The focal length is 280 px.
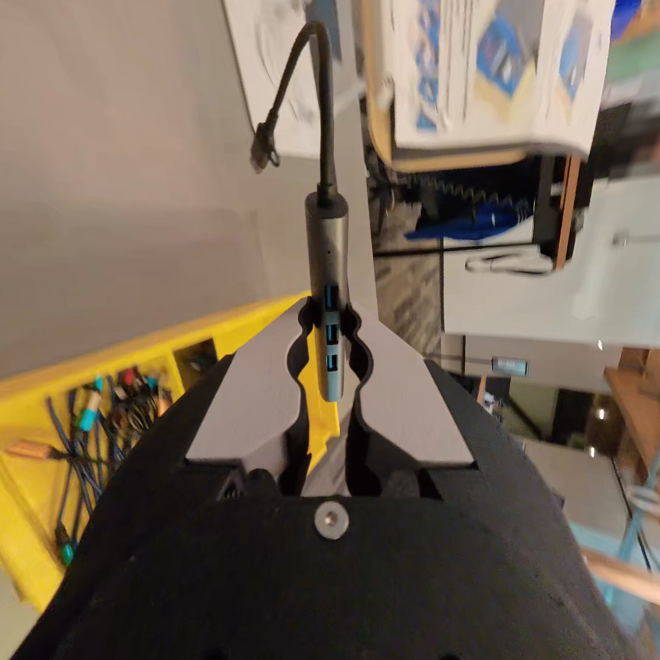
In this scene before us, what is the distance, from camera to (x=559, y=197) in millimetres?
1354

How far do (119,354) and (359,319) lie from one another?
172 mm

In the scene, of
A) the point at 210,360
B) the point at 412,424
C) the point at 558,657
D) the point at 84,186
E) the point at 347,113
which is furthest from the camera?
the point at 347,113

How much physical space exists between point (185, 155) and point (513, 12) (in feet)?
1.278

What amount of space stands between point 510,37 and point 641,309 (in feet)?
16.100

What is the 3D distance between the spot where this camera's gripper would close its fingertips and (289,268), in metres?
0.305

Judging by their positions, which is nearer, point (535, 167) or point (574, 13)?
point (574, 13)

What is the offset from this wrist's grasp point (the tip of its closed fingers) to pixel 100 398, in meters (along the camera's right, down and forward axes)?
(-0.194, 0.073, 0.082)

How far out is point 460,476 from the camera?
0.061m

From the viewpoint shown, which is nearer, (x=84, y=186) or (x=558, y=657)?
(x=558, y=657)

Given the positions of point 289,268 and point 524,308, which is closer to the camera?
point 289,268

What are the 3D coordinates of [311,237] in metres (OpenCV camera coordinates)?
(-0.006, -0.033, 0.100)

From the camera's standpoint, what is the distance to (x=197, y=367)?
0.308 meters

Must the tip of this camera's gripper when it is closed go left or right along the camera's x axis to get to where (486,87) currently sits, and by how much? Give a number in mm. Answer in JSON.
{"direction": "right", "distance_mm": 181}

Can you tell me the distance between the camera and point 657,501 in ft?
12.159

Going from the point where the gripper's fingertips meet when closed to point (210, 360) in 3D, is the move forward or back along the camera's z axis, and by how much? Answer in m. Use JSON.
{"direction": "forward", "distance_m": 0.167}

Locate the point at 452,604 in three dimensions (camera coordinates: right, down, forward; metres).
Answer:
(0.018, 0.040, 0.041)

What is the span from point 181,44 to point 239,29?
0.094m

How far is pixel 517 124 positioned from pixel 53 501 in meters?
0.606

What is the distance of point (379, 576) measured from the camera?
4.3 centimetres

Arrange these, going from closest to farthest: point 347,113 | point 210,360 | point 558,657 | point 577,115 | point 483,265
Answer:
point 558,657 → point 210,360 → point 577,115 → point 347,113 → point 483,265

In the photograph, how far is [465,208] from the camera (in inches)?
70.45

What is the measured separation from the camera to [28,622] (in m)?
0.213

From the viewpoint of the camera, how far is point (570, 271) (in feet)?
12.080

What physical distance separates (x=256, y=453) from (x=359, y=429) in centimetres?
2.6

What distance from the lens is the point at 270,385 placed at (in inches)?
3.25

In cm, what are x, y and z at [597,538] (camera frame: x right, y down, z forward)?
(429.4, 334.4, 444.9)
